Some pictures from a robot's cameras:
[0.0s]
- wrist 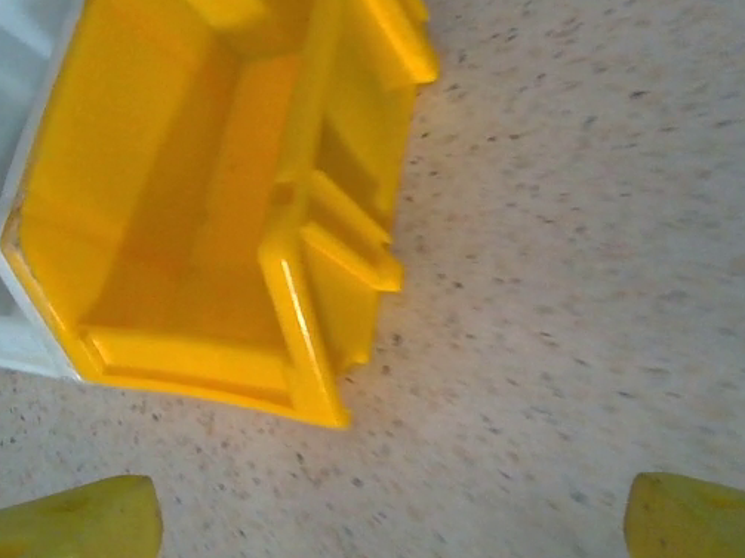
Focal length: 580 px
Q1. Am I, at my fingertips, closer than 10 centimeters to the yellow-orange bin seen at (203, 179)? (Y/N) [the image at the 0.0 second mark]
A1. N

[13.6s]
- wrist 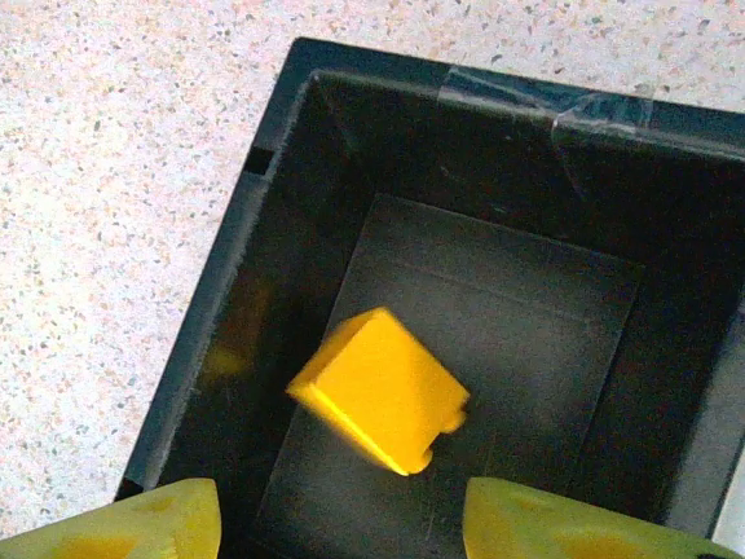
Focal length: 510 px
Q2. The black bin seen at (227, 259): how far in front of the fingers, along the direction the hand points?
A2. about 5.1 centimeters

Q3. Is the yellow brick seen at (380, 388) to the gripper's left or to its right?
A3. right

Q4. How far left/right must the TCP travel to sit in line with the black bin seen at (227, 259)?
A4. left: 2.8 centimeters

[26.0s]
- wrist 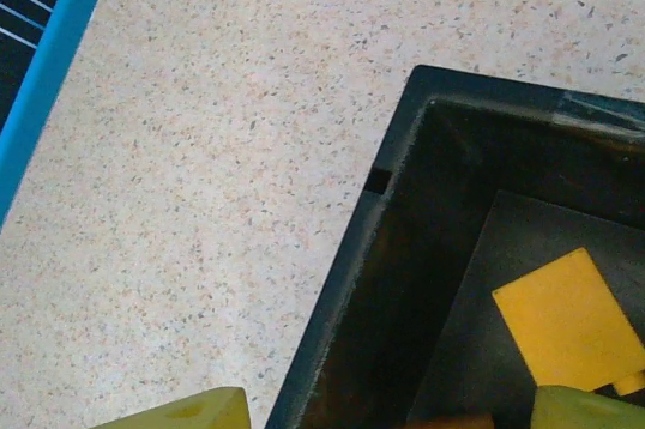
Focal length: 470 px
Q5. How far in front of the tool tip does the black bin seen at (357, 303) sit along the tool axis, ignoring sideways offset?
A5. about 3.9 centimeters

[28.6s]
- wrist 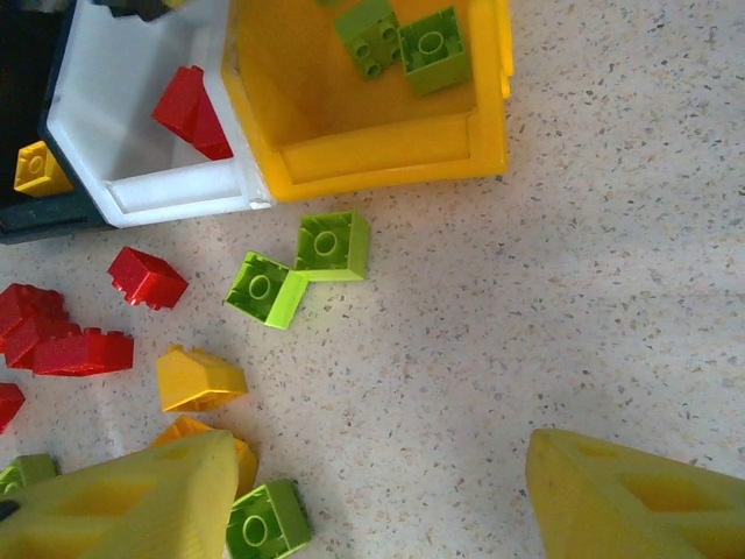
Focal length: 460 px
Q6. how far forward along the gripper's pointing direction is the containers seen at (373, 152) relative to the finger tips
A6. about 14.8 centimeters

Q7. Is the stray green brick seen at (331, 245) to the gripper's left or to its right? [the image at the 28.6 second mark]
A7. left

